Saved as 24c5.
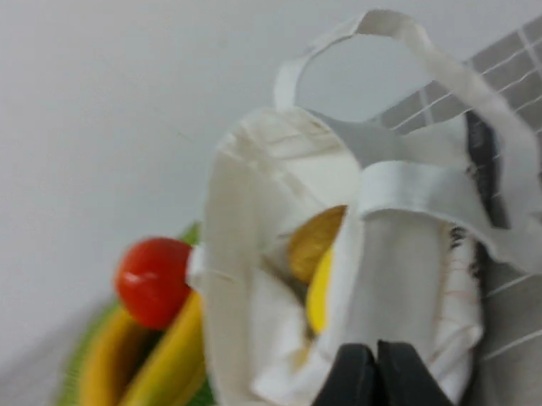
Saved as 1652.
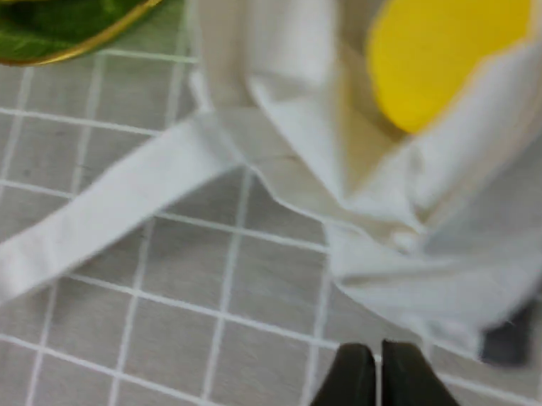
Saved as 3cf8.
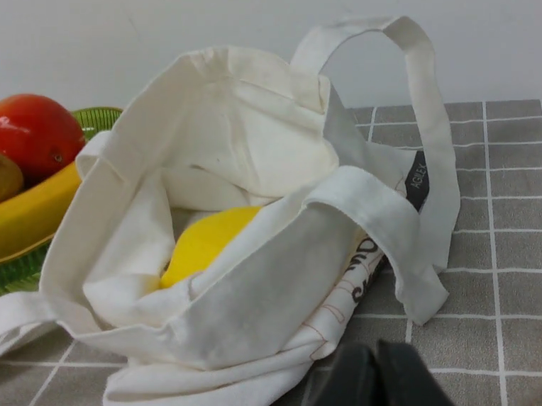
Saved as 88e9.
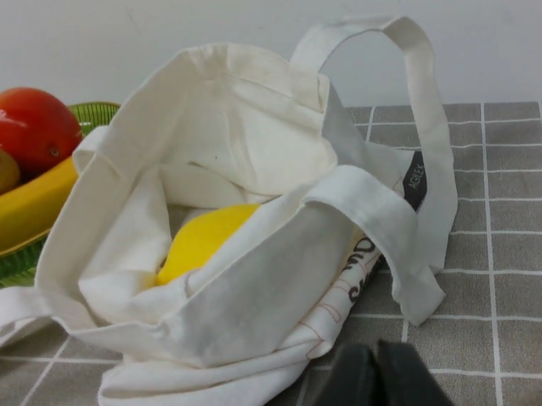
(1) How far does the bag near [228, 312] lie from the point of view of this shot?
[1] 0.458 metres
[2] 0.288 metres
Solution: [2]
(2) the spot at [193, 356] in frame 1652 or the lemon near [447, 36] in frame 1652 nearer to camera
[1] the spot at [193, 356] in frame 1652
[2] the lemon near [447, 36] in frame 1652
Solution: [2]
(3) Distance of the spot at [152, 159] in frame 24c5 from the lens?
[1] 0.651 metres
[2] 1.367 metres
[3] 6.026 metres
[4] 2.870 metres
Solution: [1]
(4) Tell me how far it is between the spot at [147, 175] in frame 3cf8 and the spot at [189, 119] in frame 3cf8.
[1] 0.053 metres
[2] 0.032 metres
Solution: [1]
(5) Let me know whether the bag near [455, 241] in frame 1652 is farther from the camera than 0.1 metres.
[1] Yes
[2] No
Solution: [1]
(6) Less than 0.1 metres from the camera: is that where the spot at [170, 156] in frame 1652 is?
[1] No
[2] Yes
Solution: [1]
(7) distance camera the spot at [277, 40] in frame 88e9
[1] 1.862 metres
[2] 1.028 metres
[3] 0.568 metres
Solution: [3]
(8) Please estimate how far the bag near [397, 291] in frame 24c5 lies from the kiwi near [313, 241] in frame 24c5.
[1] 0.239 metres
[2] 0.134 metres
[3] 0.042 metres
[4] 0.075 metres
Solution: [2]
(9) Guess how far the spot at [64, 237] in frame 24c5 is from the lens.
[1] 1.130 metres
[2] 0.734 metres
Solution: [2]
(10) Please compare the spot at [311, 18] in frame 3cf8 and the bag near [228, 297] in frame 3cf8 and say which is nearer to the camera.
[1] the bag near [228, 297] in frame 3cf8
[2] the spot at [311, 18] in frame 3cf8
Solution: [1]
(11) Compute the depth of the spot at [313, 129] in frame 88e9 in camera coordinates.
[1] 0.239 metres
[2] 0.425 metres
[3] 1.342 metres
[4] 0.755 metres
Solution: [2]
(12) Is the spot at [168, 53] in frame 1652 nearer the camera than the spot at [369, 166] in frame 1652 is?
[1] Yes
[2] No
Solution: [2]
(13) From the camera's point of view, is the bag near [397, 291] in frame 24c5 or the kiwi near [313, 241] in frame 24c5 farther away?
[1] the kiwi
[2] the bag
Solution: [1]
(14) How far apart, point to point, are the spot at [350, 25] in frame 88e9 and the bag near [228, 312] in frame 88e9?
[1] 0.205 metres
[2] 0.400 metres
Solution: [1]
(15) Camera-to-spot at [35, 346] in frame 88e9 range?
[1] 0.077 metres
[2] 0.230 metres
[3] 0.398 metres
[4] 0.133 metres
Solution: [3]
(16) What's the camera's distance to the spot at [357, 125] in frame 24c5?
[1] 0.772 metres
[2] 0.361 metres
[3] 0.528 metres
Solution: [2]
